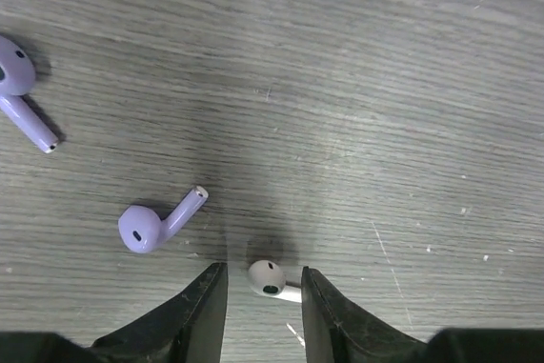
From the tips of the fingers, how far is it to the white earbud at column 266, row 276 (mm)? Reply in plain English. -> About 3 mm from the white earbud at column 266, row 276.
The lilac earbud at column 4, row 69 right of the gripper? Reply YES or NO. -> NO
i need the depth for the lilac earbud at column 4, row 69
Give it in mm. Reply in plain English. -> The camera is 93 mm from the lilac earbud at column 4, row 69.
